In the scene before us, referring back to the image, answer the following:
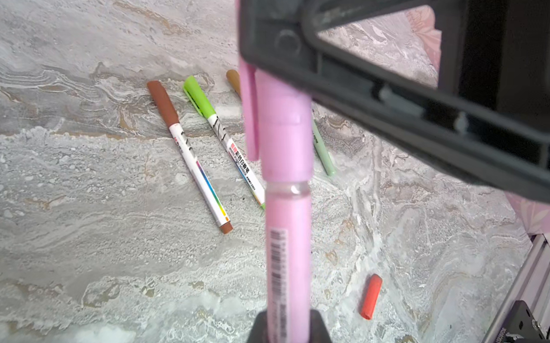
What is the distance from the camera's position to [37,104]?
223mm

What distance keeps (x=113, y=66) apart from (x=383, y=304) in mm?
345

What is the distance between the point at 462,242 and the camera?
16.55 inches

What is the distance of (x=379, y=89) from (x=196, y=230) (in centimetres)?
21.6

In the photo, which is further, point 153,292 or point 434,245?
point 434,245

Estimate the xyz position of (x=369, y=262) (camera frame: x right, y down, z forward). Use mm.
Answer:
(107, 95, 323)

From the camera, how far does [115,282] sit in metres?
0.210

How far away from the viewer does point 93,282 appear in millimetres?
204

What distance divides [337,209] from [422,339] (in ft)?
0.540

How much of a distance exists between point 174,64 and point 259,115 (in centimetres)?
25.8

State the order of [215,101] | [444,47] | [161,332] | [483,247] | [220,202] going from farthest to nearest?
[483,247]
[215,101]
[220,202]
[161,332]
[444,47]

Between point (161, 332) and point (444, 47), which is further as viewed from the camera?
point (161, 332)

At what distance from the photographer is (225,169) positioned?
0.277 m

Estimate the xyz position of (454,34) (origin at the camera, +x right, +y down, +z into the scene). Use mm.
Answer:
(53, -38, 81)

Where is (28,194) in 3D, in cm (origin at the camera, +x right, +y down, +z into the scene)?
(-16.3, 1.4, 20.3)

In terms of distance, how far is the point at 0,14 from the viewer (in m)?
0.231

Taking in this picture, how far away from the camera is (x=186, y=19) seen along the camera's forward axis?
315 mm

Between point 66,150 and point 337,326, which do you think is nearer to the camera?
point 66,150

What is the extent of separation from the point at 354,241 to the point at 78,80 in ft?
0.975

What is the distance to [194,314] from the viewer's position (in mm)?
225

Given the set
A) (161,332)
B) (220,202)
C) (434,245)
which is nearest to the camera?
(161,332)

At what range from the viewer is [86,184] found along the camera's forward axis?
22.0 cm

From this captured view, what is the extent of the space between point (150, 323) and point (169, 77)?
0.198 m
